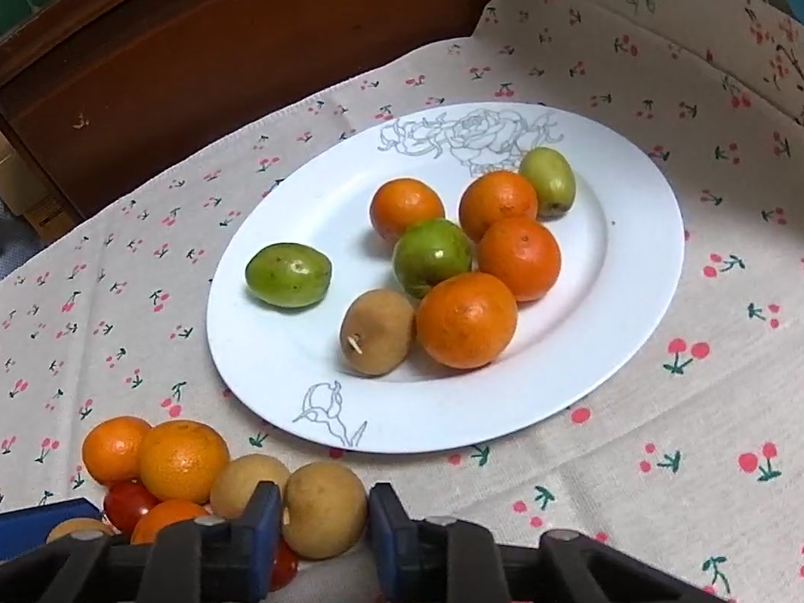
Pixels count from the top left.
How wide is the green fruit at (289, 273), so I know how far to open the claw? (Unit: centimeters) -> Roughly 4 centimetres.
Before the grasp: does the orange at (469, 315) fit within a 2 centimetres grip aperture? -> No.
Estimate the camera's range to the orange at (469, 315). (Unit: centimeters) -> Roughly 17 centimetres.
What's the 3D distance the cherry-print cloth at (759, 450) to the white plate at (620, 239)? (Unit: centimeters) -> Roughly 9 centimetres.
